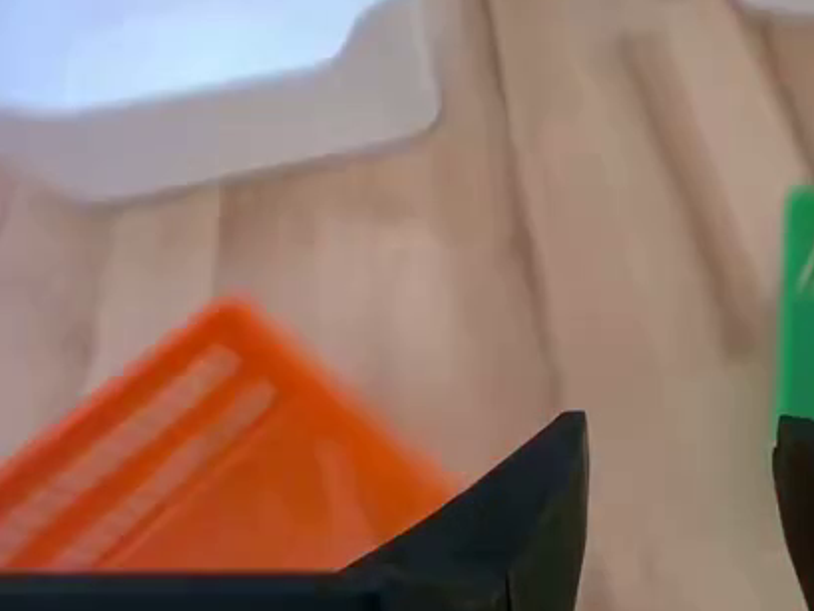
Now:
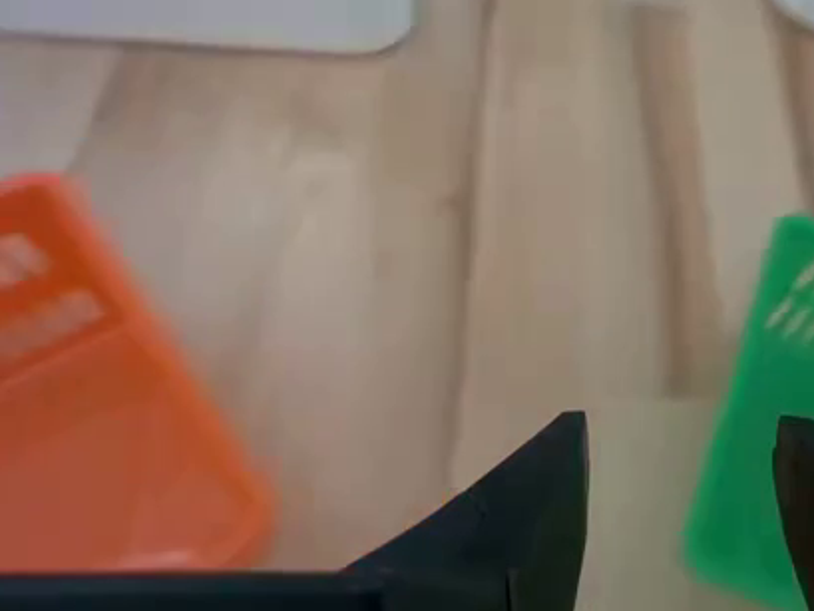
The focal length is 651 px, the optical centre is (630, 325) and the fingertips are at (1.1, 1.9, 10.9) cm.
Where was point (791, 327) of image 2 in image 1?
out of view
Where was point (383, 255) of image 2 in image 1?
[468, 297]
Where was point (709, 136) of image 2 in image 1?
[711, 135]
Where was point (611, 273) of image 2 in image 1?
[658, 272]
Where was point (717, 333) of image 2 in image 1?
[758, 300]
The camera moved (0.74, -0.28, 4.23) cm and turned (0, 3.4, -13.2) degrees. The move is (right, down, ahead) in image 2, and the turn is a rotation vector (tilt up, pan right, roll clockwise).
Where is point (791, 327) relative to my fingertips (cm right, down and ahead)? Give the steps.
In image 1: out of view, so can't triangulate
Depth ≈ 23.6 cm
Right of the camera = (x - centre x) * depth / focal length = (791 - 630) * 23.6 / 651 = 5.8 cm
Down from the camera = (y - centre y) * depth / focal length = (327 - 325) * 23.6 / 651 = 0.1 cm
Offset = (right, down, depth) - fingertips = (5.8, 0.1, 23.6) - (1.1, 1.9, 10.9) = (4.7, -1.8, 12.7) cm
Is that point where the fingertips would close? no
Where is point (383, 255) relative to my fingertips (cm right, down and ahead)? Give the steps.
In image 1: (468, 297)
Lens distortion: small
Corrected for the turn = (468, 297) rotated by (0, -3.4, 13.2) degrees = (438, 255)
Disparity in x = 438 - 383 = 55 px
Pixels from centre = 438 - 630 = -192 px
Depth = (focal length * move right - pixels from centre * move ahead) / disparity = (651 * 0.74 - (-192) * 4.23) / 55 = (481.74 - (-812.16)) / 55 = 1293.9 / 55 = 23.5 cm
Right of the camera = (x - centre x) * depth / focal length = (383 - 630) * 23.5 / 651 = -8.9 cm
Down from the camera = (y - centre y) * depth / focal length = (255 - 325) * 23.5 / 651 = -2.5 cm
Offset = (right, down, depth) - fingertips = (-8.9, -2.5, 23.5) - (1.1, 1.9, 10.9) = (-10.0, -4.4, 12.6) cm
Is that point where the fingertips would close? no
